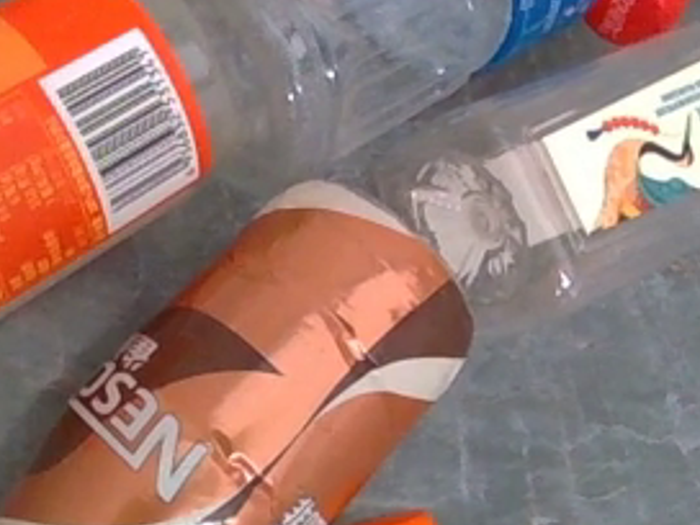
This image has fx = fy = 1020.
Q1. i need the depth for point [562, 235]
[A] 11.1 cm
[B] 24.3 cm
[C] 53.4 cm
A1. B

Q2. What depth would a depth sensor at the camera report for point [289, 104]?
[A] 6.0 cm
[B] 41.9 cm
[C] 11.5 cm
[D] 22.0 cm
A2. D

Q3. Along the viewing direction, how far away is point [88, 207]?
[A] 19.6 cm
[B] 6.5 cm
[C] 11.3 cm
A3. A

Q4. Which is nearer in depth, point [104, 286] or point [359, 425]?
[A] point [104, 286]
[B] point [359, 425]
A4. B

Q5. closer one? point [1, 122] / point [672, 322]
[A] point [672, 322]
[B] point [1, 122]
A5. B

Q6. How distant is point [359, 425] from point [104, 286]?
[A] 3.8 cm
[B] 1.9 cm
[C] 7.8 cm
[D] 16.0 cm
A6. C

